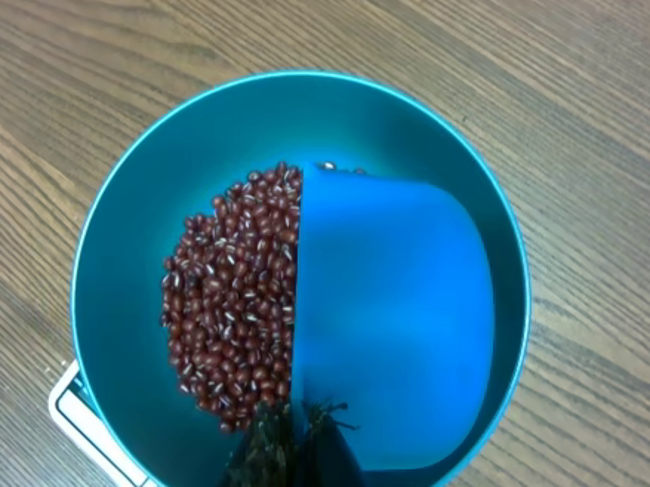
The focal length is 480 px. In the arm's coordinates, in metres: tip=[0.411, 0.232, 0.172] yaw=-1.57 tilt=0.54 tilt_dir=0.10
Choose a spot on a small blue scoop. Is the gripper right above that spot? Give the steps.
Small blue scoop: at (393, 344)
Spot straight below the gripper: (326, 354)
Gap right in the picture ≈ 0.018 m
Gap up in the picture ≈ 0.017 m
Picture right, in the arm's axes = (cos(yaw), sin(yaw)) = (cos(-1.57), sin(-1.57)) = (0.001, -1.000)
Picture up, in the arm's axes = (-sin(yaw), cos(yaw)) = (1.000, 0.001)
Move = gap right × picture right + gap up × picture up = 0.018 × (0.001, -1.000) + 0.017 × (1.000, 0.001) = (0.017, -0.018) m
Goal = tip + move = (0.411, 0.232) + (0.017, -0.018) = (0.428, 0.214) m
Distance to move = √(0.017² + (-0.018)²) = 0.025 m
Lined up (within 0.02 m)? 0.025 ≥ 0.02, so no
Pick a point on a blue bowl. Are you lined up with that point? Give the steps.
Blue bowl: at (295, 116)
Spot straight below the gripper: (326, 354)
Gap right in the picture ≈ -0.011 m
Gap up in the picture ≈ 0.107 m
Picture right, in the arm's axes = (cos(yaw), sin(yaw)) = (cos(-1.57), sin(-1.57)) = (0.001, -1.000)
Picture up, in the arm's axes = (-sin(yaw), cos(yaw)) = (1.000, 0.001)
Move = gap right × picture right + gap up × picture up = -0.011 × (0.001, -1.000) + 0.107 × (1.000, 0.001) = (0.107, 0.011) m
Goal = tip + move = (0.411, 0.232) + (0.107, 0.011) = (0.518, 0.243) m
Distance to move = √(0.107² + 0.011²) = 0.108 m
Lined up (within 0.02 m)? 0.108 ≥ 0.02, so no
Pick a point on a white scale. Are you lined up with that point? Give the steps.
White scale: at (77, 419)
Spot straight below the gripper: (326, 354)
Gap right in the picture ≈ -0.138 m
Gap up in the picture ≈ -0.037 m
Picture right, in the arm's axes = (cos(yaw), sin(yaw)) = (cos(-1.57), sin(-1.57)) = (0.001, -1.000)
Picture up, in the arm's axes = (-sin(yaw), cos(yaw)) = (1.000, 0.001)
Move = gap right × picture right + gap up × picture up = -0.138 × (0.001, -1.000) + (-0.037) × (1.000, 0.001) = (-0.037, 0.138) m
Goal = tip + move = (0.411, 0.232) + (-0.037, 0.138) = (0.374, 0.370) m
Distance to move = √((-0.037)² + 0.138²) = 0.143 m
Lined up (within 0.02 m)? 0.143 ≥ 0.02, so no
